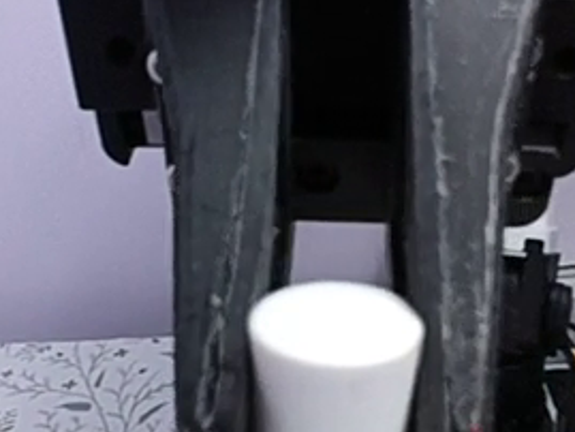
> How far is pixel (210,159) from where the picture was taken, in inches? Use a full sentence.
From the lens, pixel (210,159) is about 2.9 inches away.
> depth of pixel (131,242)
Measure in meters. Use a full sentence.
The distance from the camera to pixel (131,242) is 0.716 meters.
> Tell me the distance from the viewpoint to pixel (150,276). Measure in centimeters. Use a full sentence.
Looking through the camera, pixel (150,276) is about 72.9 centimeters away.
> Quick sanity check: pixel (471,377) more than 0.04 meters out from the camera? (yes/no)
Yes
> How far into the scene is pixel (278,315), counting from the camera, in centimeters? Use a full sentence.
Pixel (278,315) is at a depth of 6.5 centimeters.
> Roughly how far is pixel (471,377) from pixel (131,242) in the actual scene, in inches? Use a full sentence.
Pixel (131,242) lies at a distance from pixel (471,377) of about 26.6 inches.
